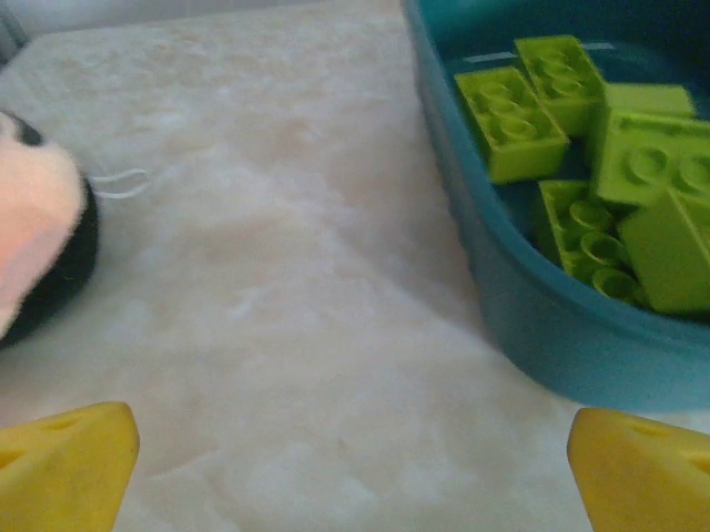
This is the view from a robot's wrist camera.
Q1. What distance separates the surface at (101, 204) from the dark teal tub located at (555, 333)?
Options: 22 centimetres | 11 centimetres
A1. 22 centimetres

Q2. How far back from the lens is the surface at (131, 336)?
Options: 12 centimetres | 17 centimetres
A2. 17 centimetres

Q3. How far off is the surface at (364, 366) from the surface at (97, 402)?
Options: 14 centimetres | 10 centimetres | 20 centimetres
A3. 10 centimetres

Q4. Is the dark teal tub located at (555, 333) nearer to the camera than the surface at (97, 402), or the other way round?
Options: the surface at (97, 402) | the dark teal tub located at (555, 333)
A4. the dark teal tub located at (555, 333)

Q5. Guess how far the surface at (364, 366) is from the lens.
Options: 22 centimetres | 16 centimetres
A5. 16 centimetres

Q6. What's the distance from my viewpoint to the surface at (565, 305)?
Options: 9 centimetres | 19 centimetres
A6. 9 centimetres

